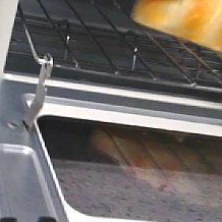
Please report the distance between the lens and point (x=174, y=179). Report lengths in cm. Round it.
roughly 33 cm

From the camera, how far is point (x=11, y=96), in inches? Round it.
roughly 11 in

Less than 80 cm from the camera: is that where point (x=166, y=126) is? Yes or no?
yes

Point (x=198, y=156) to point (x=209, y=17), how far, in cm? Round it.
roughly 10 cm

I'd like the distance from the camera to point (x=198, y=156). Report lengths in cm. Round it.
roughly 37 cm

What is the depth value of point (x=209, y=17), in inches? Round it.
roughly 13 in

